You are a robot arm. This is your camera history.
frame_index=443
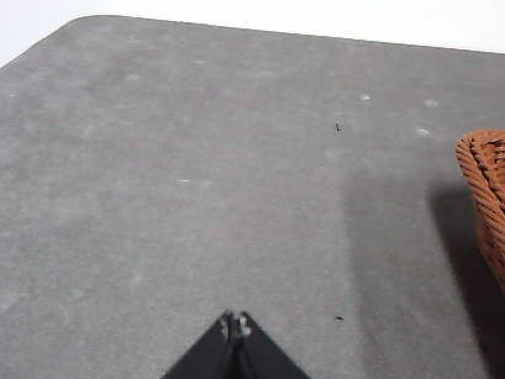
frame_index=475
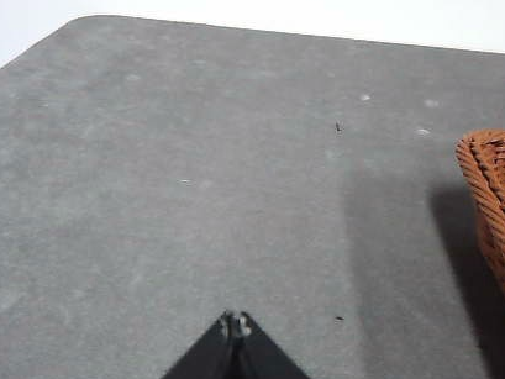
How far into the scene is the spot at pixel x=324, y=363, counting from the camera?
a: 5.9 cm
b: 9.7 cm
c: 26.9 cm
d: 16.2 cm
c
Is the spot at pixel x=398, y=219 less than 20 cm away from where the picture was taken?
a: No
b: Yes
a
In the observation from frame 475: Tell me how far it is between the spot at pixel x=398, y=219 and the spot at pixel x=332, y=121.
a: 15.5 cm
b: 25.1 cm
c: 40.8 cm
a
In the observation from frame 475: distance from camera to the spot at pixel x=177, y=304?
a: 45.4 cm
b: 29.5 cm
b
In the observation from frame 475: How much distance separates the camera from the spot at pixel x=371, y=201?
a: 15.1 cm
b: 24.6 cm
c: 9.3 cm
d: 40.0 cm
d
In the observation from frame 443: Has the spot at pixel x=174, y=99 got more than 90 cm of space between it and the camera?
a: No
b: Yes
a
